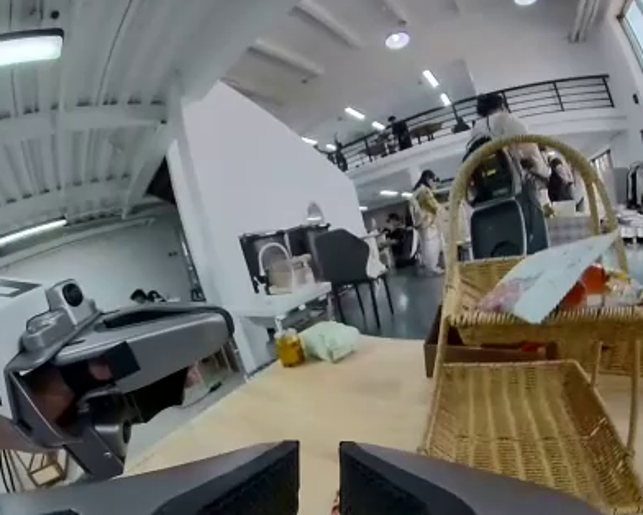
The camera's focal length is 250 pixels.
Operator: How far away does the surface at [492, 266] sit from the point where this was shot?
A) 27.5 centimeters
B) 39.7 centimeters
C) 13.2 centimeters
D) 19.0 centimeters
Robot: A
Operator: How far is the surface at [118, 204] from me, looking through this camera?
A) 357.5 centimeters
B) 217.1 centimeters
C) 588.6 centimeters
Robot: A
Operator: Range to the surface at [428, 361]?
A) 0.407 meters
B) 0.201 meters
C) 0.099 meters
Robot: A
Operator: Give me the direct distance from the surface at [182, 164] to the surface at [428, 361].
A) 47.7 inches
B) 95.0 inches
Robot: B
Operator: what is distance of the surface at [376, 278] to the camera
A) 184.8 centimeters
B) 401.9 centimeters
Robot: A
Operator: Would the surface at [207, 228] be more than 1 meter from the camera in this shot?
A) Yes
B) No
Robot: A
